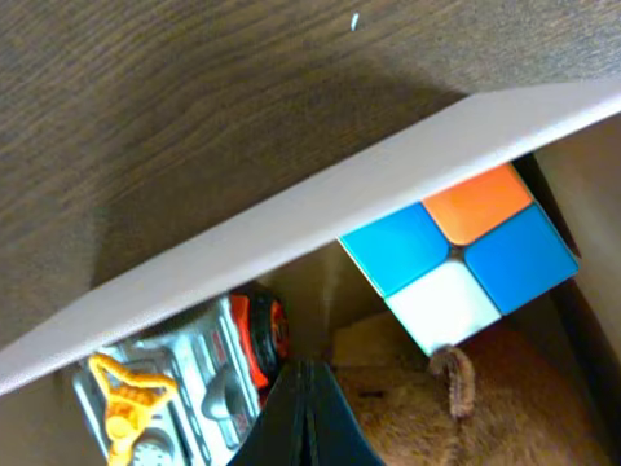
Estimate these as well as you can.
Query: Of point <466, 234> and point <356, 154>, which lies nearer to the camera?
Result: point <466, 234>
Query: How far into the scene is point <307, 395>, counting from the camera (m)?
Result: approximately 0.075 meters
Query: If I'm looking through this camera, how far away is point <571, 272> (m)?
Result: approximately 0.114 meters
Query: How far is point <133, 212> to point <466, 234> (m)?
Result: approximately 0.139 meters
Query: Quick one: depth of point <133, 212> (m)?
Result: approximately 0.184 meters
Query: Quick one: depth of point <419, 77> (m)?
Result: approximately 0.156 meters
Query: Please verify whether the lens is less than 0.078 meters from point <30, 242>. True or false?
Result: false
